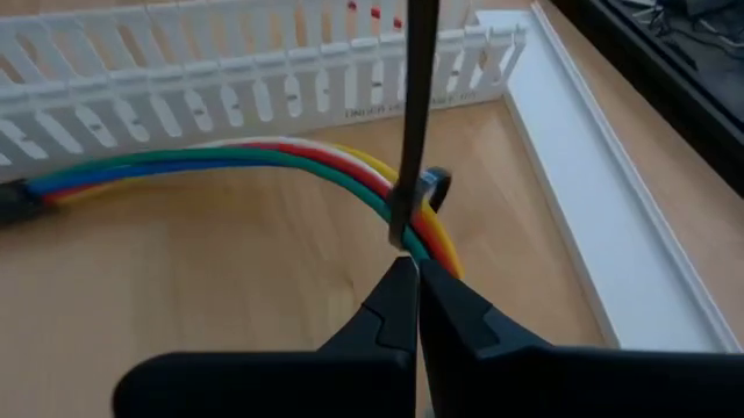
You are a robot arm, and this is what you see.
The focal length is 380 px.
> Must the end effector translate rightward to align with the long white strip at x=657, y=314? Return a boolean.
True
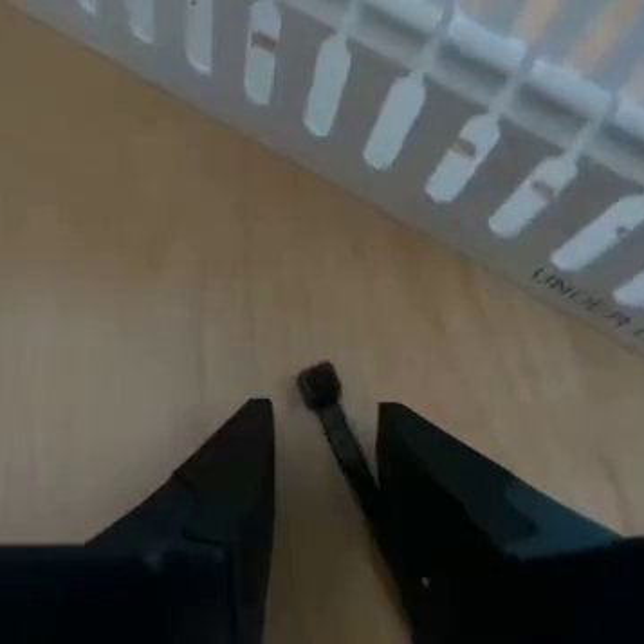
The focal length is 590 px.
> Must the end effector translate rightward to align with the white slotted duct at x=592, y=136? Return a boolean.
True
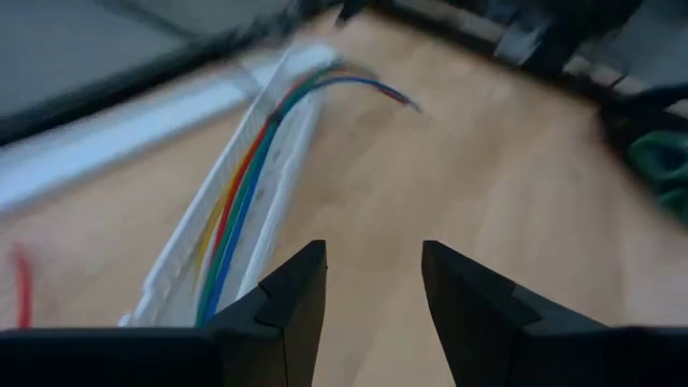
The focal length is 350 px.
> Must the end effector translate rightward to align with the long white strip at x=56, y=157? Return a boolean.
False
